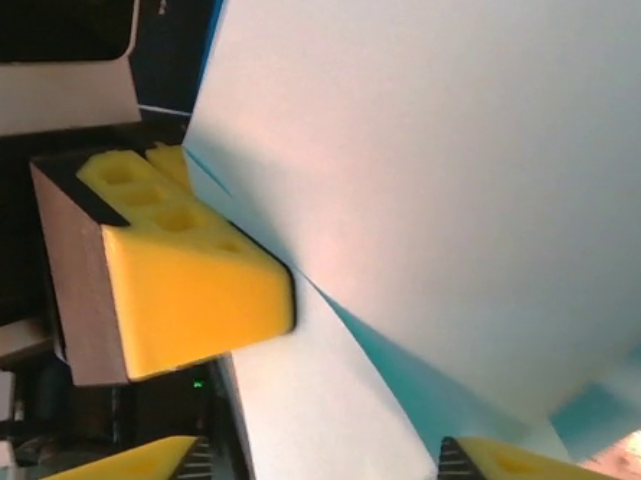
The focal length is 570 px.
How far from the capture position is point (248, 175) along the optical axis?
0.121 metres

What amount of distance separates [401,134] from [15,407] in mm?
377

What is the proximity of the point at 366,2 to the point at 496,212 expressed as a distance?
0.040 metres

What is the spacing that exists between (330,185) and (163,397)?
0.368 meters

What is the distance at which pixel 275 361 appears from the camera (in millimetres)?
128

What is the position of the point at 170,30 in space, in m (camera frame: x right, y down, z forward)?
(-0.160, -0.223, 0.604)

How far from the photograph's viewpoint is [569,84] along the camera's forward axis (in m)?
0.078

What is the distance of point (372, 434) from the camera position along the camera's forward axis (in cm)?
10.7

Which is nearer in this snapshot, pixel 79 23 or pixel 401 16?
pixel 401 16

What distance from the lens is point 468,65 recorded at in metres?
0.085

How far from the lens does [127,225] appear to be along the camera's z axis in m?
0.115

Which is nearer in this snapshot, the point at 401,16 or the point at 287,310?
the point at 401,16

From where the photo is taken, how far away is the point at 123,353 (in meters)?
0.118

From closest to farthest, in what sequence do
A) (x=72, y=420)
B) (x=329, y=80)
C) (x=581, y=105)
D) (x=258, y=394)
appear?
(x=581, y=105) < (x=329, y=80) < (x=258, y=394) < (x=72, y=420)

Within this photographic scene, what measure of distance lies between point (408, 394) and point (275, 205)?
0.151 ft

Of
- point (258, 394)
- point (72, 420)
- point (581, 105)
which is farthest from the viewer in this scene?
point (72, 420)

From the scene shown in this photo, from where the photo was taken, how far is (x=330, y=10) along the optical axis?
0.098 metres

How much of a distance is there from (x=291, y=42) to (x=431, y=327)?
2.28 inches

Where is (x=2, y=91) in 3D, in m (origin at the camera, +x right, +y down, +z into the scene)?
(-0.084, -0.039, 0.148)

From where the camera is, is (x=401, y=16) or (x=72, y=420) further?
(x=72, y=420)

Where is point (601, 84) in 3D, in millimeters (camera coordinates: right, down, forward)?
(37, -21, 75)

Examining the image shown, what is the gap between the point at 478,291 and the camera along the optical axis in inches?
3.70

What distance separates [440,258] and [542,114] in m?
0.028
